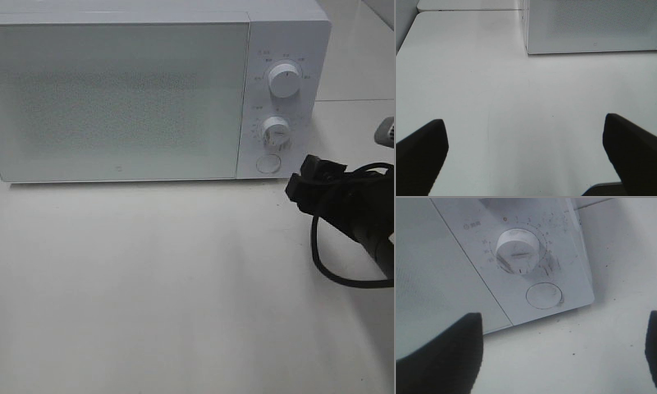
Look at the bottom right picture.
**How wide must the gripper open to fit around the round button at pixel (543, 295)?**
1.4 in

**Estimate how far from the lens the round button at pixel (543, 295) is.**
11.0 in

